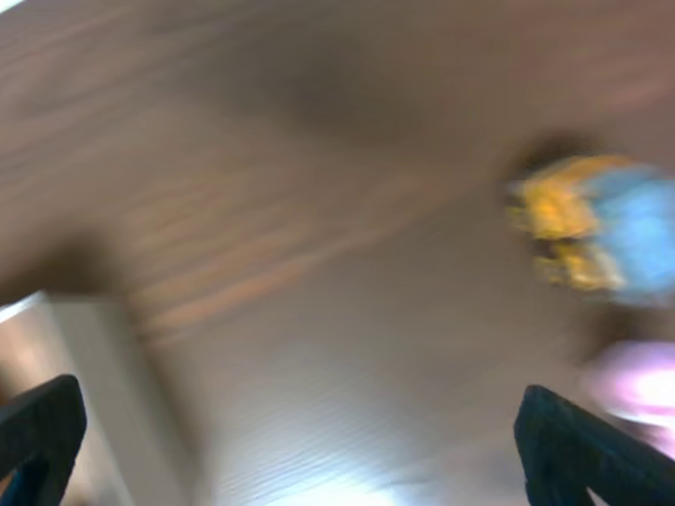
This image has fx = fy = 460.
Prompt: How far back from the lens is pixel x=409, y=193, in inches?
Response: 14.5

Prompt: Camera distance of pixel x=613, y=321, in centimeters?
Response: 35.6

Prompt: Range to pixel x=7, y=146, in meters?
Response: 0.377

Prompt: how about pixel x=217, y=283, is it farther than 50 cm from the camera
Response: No

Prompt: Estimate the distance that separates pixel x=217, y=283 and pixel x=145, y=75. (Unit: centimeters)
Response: 19.4

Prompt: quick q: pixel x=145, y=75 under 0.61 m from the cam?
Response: Yes

